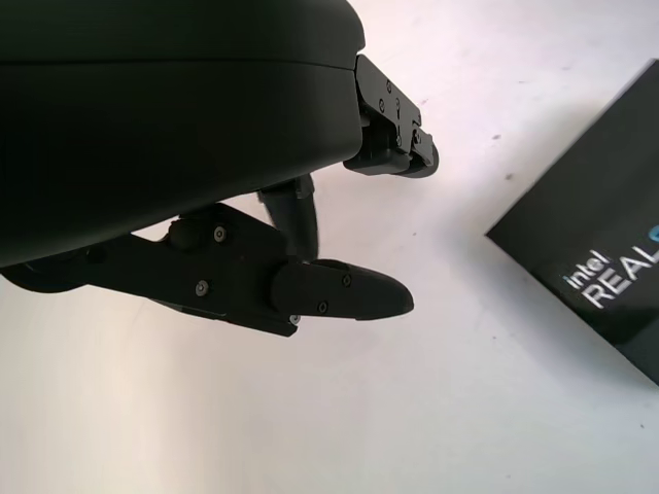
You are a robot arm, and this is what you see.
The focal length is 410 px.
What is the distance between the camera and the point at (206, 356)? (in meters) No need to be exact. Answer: About 0.33 meters
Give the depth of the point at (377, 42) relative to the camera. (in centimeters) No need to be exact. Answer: About 27 centimeters
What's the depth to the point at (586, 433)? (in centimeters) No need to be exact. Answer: About 20 centimeters
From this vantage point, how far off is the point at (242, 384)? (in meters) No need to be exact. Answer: About 0.31 meters
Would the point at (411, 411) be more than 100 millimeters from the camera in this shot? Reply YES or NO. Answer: YES
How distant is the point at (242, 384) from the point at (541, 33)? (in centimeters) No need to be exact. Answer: About 30 centimeters
